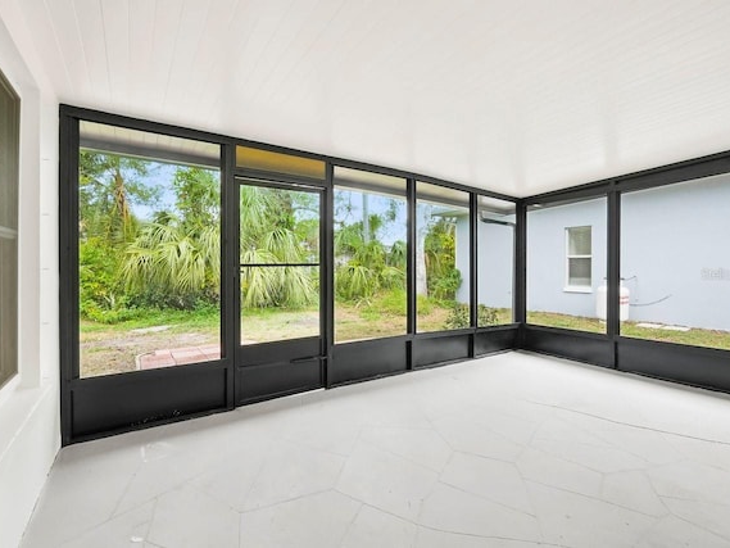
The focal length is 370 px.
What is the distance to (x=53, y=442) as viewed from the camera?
2432mm

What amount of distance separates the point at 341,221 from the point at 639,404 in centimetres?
349

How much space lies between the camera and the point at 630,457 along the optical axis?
8.74ft

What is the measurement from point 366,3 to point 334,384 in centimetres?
342

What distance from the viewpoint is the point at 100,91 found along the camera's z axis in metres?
2.51

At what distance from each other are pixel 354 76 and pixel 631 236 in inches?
176

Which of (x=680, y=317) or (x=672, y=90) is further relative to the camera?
(x=680, y=317)

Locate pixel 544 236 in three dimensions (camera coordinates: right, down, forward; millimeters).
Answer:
(2923, -607, 6236)

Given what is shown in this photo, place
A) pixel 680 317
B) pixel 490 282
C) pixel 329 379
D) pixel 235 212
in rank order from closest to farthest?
pixel 235 212
pixel 329 379
pixel 680 317
pixel 490 282

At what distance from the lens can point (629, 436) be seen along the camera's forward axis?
2995 mm

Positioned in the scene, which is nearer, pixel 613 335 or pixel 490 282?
pixel 613 335

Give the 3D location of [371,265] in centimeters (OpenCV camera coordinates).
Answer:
(7, -11, 453)

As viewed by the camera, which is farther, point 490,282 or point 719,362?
point 490,282

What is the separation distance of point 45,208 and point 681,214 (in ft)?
21.1

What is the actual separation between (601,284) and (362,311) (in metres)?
3.68

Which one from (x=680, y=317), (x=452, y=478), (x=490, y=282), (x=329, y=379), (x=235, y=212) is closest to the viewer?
(x=452, y=478)

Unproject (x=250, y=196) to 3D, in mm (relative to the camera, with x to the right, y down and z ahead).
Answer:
(-1106, -741, 3570)

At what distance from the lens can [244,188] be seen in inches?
139

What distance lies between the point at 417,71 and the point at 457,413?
2.79 metres

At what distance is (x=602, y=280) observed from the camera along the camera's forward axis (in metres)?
5.61

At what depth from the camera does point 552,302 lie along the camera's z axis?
242 inches

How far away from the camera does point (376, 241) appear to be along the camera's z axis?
4.58 meters

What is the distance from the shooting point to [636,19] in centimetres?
185
